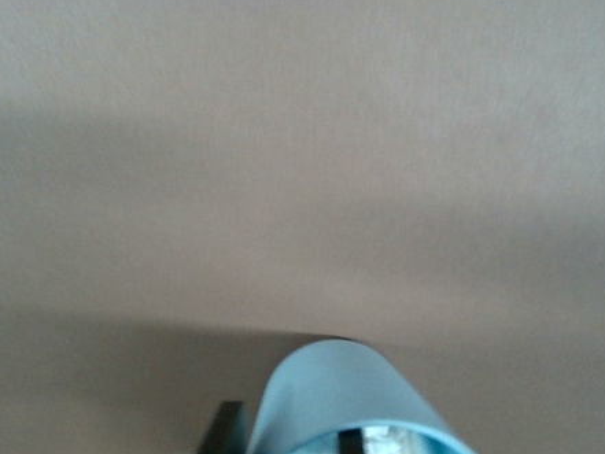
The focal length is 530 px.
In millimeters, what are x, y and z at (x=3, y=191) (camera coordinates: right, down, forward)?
(-107, -13, 195)

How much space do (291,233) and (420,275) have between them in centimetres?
5.4

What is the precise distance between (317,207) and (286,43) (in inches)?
2.34

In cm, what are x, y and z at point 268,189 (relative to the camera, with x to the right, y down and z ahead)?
(-1.3, -1.4, 19.9)

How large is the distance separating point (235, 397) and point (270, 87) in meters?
0.122

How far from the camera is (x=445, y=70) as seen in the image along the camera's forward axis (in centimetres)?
19.4

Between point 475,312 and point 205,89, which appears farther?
point 475,312

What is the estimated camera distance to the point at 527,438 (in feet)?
0.739

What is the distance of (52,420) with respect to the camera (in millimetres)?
213

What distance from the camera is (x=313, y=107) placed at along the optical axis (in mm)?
194

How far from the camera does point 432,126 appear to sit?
0.648 ft

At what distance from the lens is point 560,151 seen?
0.662 ft

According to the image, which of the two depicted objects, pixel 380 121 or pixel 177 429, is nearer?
pixel 380 121

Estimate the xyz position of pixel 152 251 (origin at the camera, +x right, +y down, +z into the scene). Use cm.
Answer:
(-5.6, 0.9, 20.2)

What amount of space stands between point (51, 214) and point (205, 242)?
5.6cm

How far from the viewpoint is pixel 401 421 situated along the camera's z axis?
0.446 ft

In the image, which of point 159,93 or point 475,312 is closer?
point 159,93

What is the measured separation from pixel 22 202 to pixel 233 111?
8.3cm

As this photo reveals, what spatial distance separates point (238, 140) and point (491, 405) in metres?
0.152

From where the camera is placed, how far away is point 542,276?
0.211 metres

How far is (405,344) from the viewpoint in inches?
8.42
